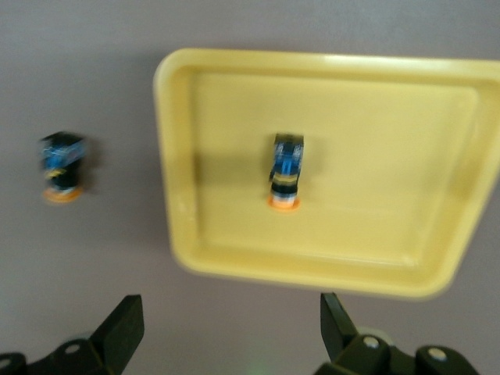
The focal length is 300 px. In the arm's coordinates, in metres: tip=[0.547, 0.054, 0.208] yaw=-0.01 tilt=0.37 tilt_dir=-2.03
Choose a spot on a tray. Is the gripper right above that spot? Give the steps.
Tray: pixel (400, 132)
Going straight down, the gripper lands at: (270, 164)
Error right in the picture ≈ 0.133 m
Error up in the picture ≈ 0.041 m
Picture right, in the arm's axes = (cos(yaw), sin(yaw)) = (cos(-0.01), sin(-0.01)) = (1.000, -0.010)
Picture up, in the arm's axes = (-sin(yaw), cos(yaw)) = (0.010, 1.000)
Move = error right · picture right + error up · picture up = 0.133 · (1.000, -0.010) + 0.041 · (0.010, 1.000) = (0.133, 0.040) m
New position = tip + move = (0.547, 0.054) + (0.133, 0.040) = (0.680, 0.094) m
Length of the move = √(0.133² + 0.040²) = 0.139 m
Lined up (within 0.02 m)? 0.139 ≥ 0.02, so no
